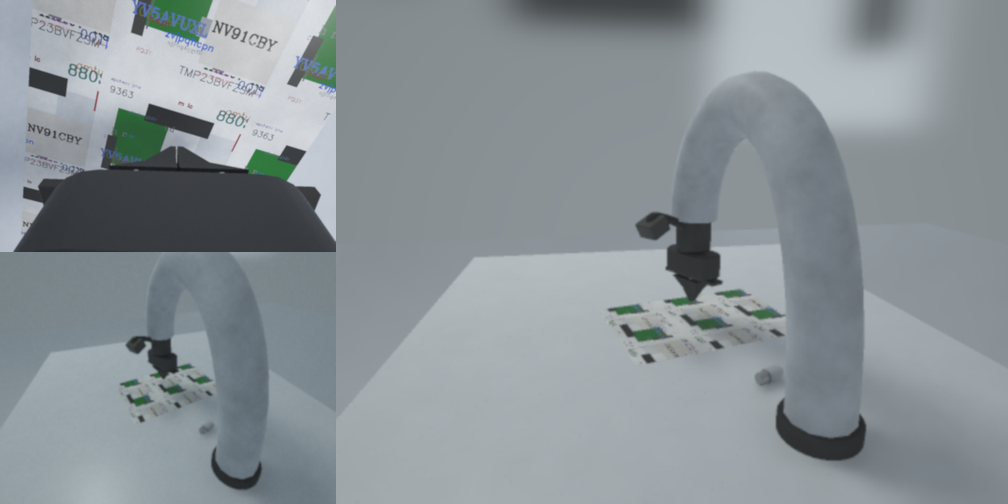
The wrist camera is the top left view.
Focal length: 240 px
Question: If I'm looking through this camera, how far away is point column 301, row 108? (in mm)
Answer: 165 millimeters

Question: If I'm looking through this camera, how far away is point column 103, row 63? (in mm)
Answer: 157 millimeters

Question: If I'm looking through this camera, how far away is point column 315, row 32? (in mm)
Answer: 144 millimeters

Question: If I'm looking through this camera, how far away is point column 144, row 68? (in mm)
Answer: 158 millimeters

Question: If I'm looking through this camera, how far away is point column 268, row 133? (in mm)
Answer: 175 millimeters

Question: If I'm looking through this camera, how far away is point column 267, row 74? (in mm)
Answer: 156 millimeters

